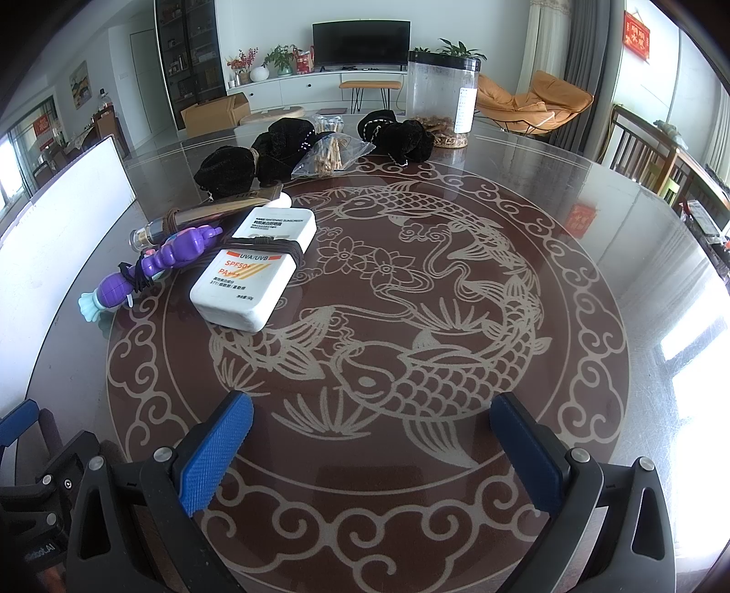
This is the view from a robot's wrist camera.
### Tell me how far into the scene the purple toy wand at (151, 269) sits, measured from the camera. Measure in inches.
It's about 5.0in away.

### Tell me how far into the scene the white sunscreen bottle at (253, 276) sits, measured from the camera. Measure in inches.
It's about 5.2in away.

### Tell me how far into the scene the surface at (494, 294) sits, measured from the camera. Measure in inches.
It's about 5.8in away.

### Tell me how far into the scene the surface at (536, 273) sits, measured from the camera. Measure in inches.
It's about 6.3in away.

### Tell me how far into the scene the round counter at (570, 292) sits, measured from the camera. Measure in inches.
It's about 5.9in away.

